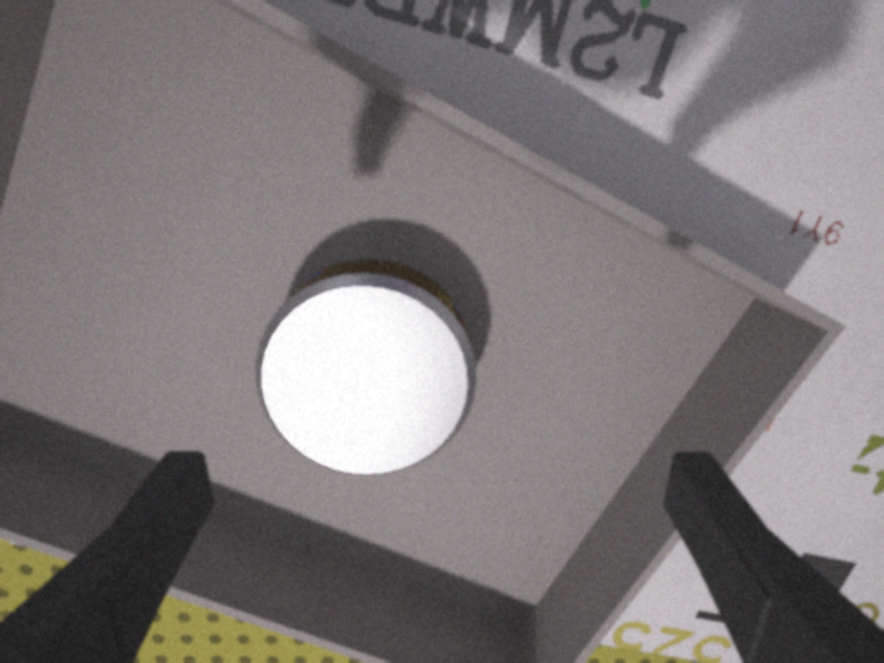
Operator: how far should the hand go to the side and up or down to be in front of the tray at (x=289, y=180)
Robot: 5.9 cm to the left; 4.6 cm up
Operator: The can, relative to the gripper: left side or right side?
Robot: Left
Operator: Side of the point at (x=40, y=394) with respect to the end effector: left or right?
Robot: Left
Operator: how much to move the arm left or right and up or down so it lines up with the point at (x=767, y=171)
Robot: 13.4 cm to the right; 4.8 cm up
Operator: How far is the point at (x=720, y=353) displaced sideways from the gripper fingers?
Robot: 12.5 cm to the right
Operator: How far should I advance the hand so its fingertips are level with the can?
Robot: 8.7 cm
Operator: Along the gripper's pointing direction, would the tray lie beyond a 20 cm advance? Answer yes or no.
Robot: No
